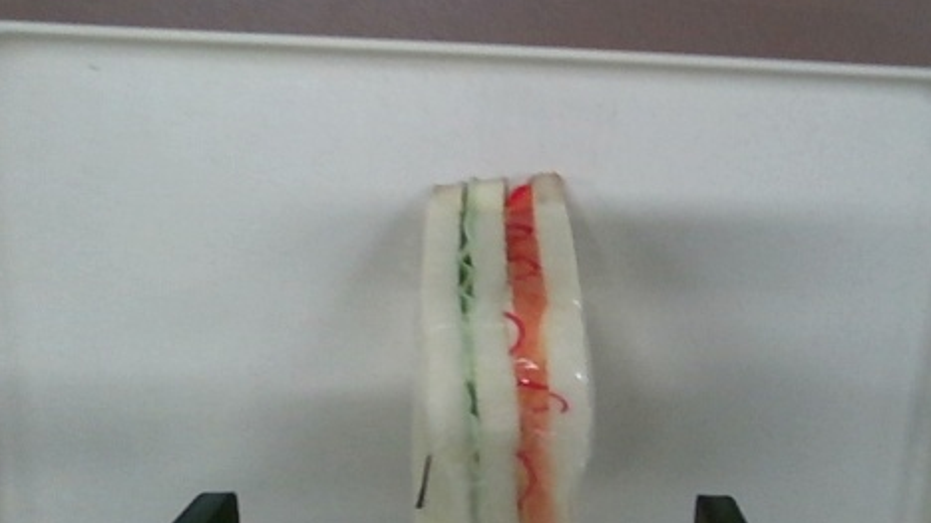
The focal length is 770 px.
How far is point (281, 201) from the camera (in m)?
0.276
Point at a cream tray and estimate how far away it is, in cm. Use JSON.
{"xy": [187, 271], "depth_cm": 27.8}
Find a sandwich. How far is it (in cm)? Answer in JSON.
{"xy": [502, 428], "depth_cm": 22.3}
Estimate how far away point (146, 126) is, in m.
0.266
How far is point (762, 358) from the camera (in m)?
0.304
